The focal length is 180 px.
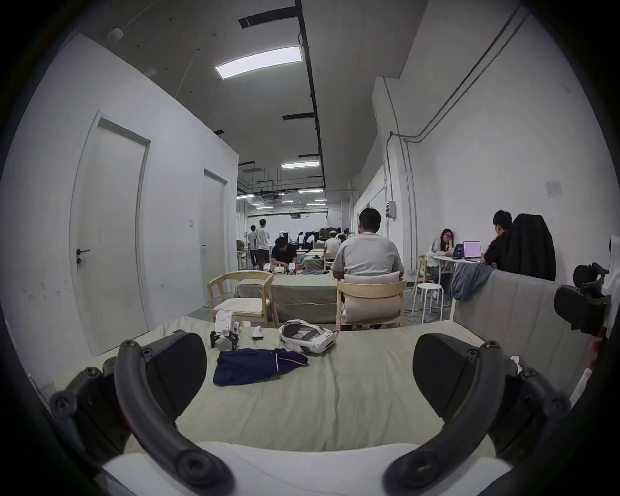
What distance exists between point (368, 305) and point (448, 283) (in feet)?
7.154

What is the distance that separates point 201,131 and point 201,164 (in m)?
0.599

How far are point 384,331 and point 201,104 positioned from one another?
6707 millimetres

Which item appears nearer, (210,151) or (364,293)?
(364,293)

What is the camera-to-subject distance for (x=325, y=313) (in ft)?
6.893

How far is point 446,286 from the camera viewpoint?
240.8 centimetres

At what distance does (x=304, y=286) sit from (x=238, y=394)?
1.610 m

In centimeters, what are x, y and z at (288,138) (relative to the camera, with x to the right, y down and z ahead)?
(-89.7, -449.6, 659.3)

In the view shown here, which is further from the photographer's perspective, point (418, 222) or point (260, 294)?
point (418, 222)

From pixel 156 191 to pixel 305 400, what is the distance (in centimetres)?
250.3

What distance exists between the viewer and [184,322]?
1055mm

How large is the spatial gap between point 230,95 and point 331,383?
6287 millimetres

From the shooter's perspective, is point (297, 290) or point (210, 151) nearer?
point (297, 290)

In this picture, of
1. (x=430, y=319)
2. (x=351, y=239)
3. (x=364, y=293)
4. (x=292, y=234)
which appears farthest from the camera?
(x=292, y=234)

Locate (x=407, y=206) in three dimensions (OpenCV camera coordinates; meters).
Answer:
(2.016, -0.885, 3.419)

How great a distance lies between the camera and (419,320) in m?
1.936

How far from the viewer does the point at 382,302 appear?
1.177 m

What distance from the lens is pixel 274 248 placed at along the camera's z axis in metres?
3.411

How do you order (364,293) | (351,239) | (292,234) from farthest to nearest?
(292,234) → (351,239) → (364,293)

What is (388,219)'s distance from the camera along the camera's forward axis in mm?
4307

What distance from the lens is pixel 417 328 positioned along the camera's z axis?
36.67 inches

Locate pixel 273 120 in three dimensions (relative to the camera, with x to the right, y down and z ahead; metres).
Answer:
(-1.271, -4.485, 5.367)

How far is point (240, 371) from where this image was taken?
590 millimetres
